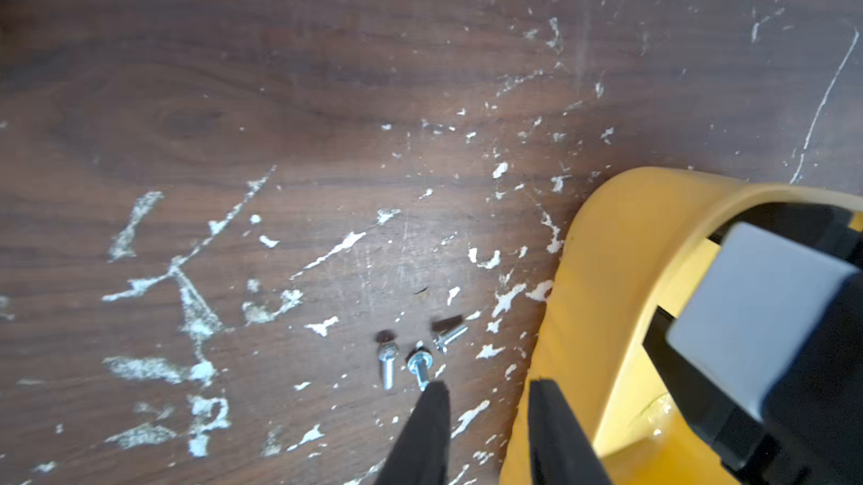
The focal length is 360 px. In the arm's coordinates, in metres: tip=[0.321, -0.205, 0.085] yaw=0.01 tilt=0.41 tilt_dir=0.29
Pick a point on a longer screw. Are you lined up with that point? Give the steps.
Longer screw: pixel (450, 336)
Spot straight below the gripper: (419, 261)
Error right in the image ≈ 0.012 m
Error up in the image ≈ -0.040 m
Image right, in the arm's axes = (cos(yaw), sin(yaw)) = (cos(0.01), sin(0.01)) = (1.000, 0.010)
Image up, in the arm's axes = (-sin(yaw), cos(yaw)) = (-0.010, 1.000)
Move = error right × image right + error up × image up = 0.012 × (1.000, 0.010) + (-0.040) × (-0.010, 1.000) = (0.012, -0.040) m
Target = tip + move = (0.321, -0.205) + (0.012, -0.040) = (0.333, -0.245) m
Distance to move = √(0.012² + (-0.040)²) = 0.042 m
Lined up (within 0.02 m)? 0.042 ≥ 0.02, so no
